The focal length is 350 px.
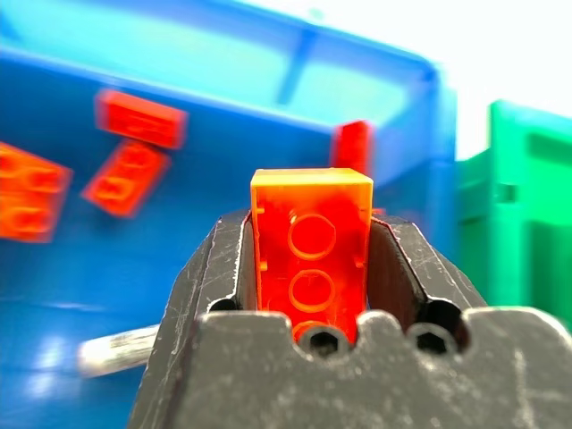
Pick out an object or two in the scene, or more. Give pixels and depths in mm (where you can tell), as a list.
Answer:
- green bin (527, 215)
- orange brick (311, 240): 95 mm

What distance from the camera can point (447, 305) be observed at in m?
0.062

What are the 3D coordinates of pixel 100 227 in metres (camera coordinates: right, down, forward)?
(-0.087, 0.006, 0.169)

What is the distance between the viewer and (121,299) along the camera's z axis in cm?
16.4

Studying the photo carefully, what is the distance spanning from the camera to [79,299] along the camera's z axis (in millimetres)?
159

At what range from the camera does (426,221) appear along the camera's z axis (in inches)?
4.86

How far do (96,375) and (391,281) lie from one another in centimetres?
13.1

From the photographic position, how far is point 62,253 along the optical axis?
0.532 feet

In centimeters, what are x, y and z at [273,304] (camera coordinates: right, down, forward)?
(-0.2, 2.5, 9.9)

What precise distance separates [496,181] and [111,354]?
16.1 centimetres

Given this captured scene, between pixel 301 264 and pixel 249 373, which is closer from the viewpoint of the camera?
pixel 249 373

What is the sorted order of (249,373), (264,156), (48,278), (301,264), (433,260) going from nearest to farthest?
(249,373) → (433,260) → (301,264) → (48,278) → (264,156)

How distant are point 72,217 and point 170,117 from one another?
0.218 ft

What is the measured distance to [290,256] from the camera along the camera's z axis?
97 millimetres

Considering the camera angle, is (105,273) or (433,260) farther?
(105,273)

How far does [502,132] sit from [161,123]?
144 mm

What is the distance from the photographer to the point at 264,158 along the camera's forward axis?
0.648 feet

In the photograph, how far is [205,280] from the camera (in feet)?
0.216
